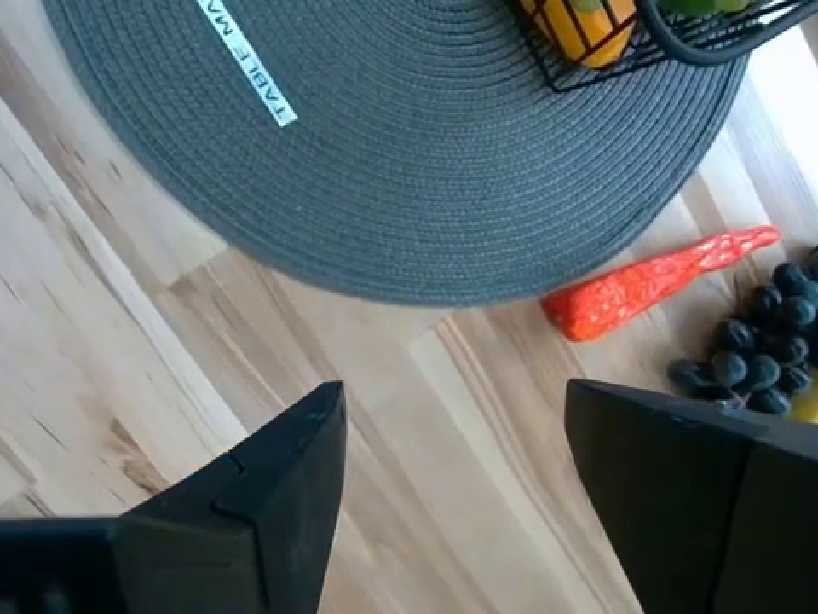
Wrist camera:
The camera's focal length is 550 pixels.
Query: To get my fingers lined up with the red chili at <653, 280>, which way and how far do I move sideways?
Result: Right: 11.8 cm.
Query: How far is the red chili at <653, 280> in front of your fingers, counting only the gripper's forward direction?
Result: 18.1 cm.
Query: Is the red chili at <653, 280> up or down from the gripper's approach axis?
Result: Down.
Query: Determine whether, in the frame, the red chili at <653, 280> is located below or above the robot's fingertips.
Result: Above.
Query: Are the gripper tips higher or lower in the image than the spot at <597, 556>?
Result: Higher.
